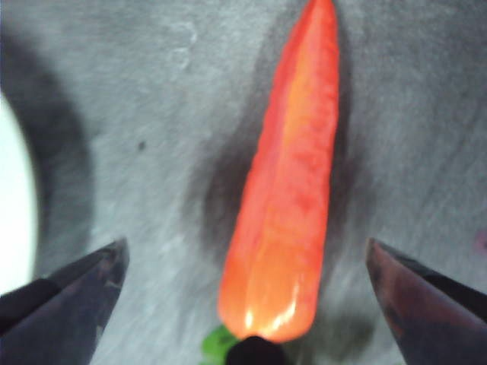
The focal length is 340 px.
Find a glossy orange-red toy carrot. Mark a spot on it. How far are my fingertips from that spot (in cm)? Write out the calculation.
Where the fingertips would meet: at (249, 247), depth ≈ 13.4 cm
Glossy orange-red toy carrot: at (268, 299), depth ≈ 12.2 cm
Forward = object depth − fingertip depth = 12.2 − 13.4 = -1.2 cm
Right of the fingertips ≈ 0.7 cm
Down from the fingertips ≈ 1.6 cm
Distance = √(forward² + right² + down²) = √((-1.2)² + 0.7² + 1.6²) = 2.1 cm
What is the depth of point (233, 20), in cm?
16.4
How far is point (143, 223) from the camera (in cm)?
16.7
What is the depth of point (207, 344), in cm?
14.1
